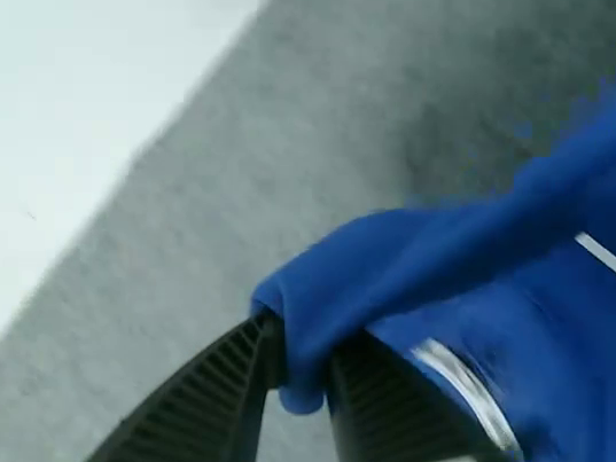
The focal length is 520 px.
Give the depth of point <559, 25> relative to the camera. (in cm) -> approx. 22.8 cm
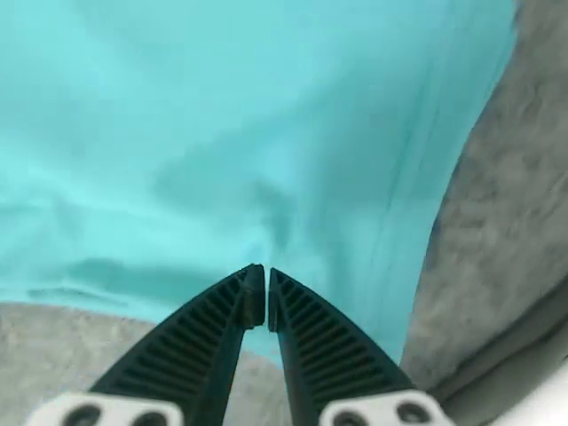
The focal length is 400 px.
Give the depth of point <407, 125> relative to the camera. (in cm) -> approx. 14.5 cm
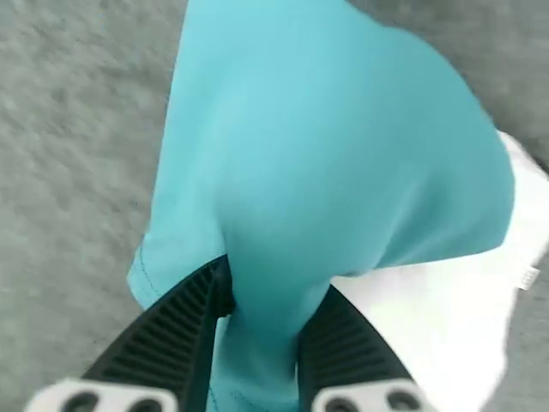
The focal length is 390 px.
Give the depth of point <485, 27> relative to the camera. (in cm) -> approx. 23.0 cm
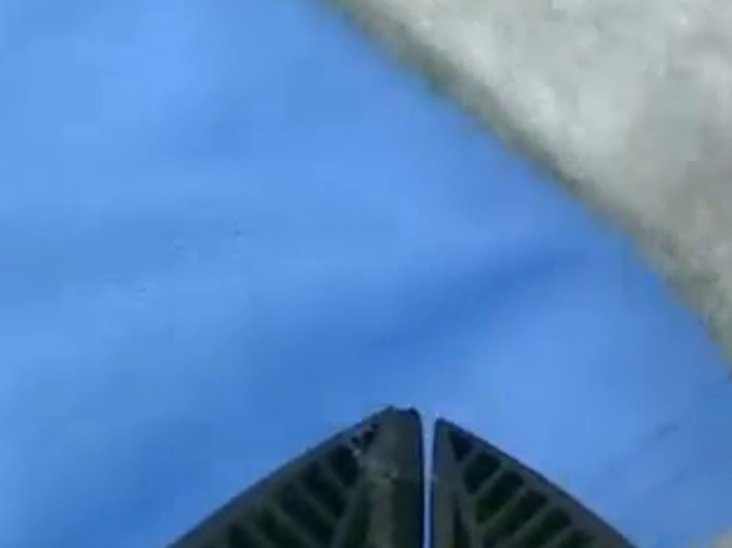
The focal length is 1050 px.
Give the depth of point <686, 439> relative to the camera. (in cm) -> approx. 18.3 cm
